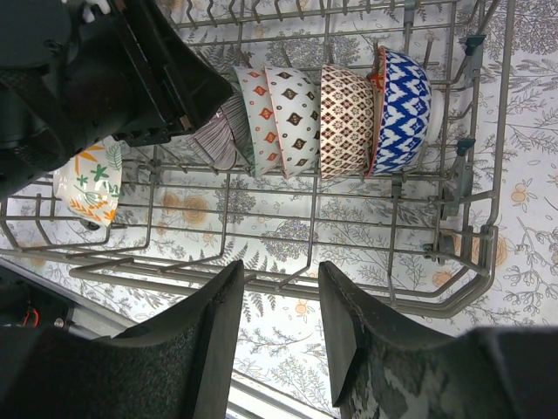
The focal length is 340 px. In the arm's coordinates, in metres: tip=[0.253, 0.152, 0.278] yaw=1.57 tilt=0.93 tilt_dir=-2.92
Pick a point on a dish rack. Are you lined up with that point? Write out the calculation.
Dish rack: at (445, 218)
Spot straight below the gripper: (347, 234)
Error right in the image ≈ 0.108 m
Error up in the image ≈ 0.019 m
Image right, in the arm's axes = (cos(yaw), sin(yaw)) = (cos(1.57), sin(1.57)) = (0.001, 1.000)
Image up, in the arm's axes = (-sin(yaw), cos(yaw)) = (-1.000, 0.001)
Move = error right * image right + error up * image up = 0.108 * (0.001, 1.000) + 0.019 * (-1.000, 0.001) = (-0.019, 0.108) m
New position = tip + move = (0.253, 0.152) + (-0.019, 0.108) = (0.234, 0.260) m
Length of the move = sqrt((-0.019)^2 + 0.108^2) = 0.110 m
Lined up (within 0.02 m)? 0.110 >= 0.02, so no
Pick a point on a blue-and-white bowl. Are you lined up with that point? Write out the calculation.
Blue-and-white bowl: at (405, 87)
Spot straight below the gripper: (347, 234)
Error right in the image ≈ 0.062 m
Error up in the image ≈ 0.120 m
Image right, in the arm's axes = (cos(yaw), sin(yaw)) = (cos(1.57), sin(1.57)) = (0.001, 1.000)
Image up, in the arm's axes = (-sin(yaw), cos(yaw)) = (-1.000, 0.001)
Move = error right * image right + error up * image up = 0.062 * (0.001, 1.000) + 0.120 * (-1.000, 0.001) = (-0.120, 0.062) m
New position = tip + move = (0.253, 0.152) + (-0.120, 0.062) = (0.133, 0.214) m
Length of the move = sqrt((-0.120)^2 + 0.062^2) = 0.135 m
Lined up (within 0.02 m)? 0.135 >= 0.02, so no
